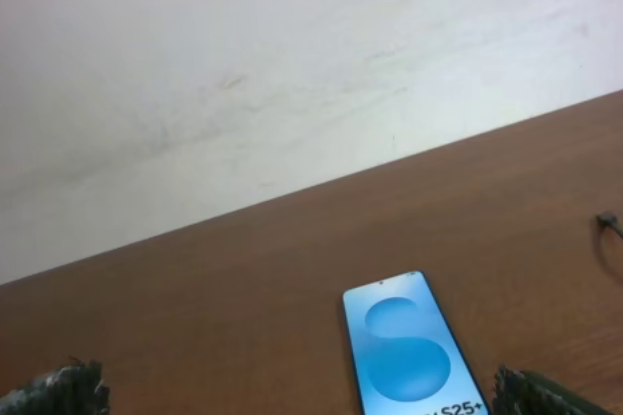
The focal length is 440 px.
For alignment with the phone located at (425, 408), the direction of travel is right.
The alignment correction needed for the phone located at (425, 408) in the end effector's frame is 7.5 cm right and 14.9 cm down.
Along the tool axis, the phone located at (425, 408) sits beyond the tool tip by 12.9 cm.
